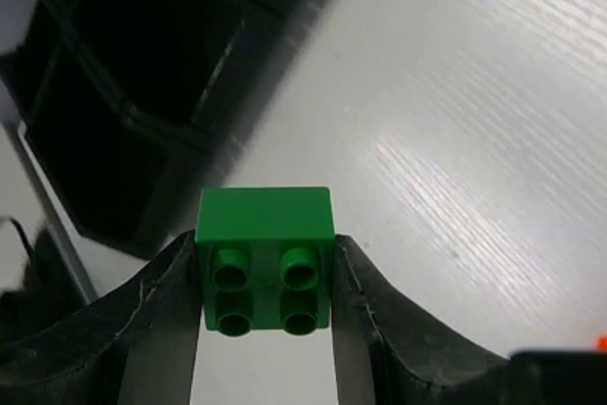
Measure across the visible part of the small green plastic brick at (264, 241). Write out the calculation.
Actual span ≈ 3.5 cm
Endpoints: (264, 189), (266, 329)
Apparent span = √((266 - 264)² + (329 - 189)²) = 140 px
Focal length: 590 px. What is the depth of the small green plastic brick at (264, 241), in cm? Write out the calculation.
Depth = focal length × actual span / apparent span = 590 × 3.5 / 140 = 14.8 cm
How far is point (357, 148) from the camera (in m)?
0.40
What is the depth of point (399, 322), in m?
0.09
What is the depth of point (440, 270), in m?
0.35
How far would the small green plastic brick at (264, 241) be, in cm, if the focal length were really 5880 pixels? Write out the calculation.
Depth = focal length × actual span / apparent span = 5880 × 3.5 / 140 = 147.0 cm
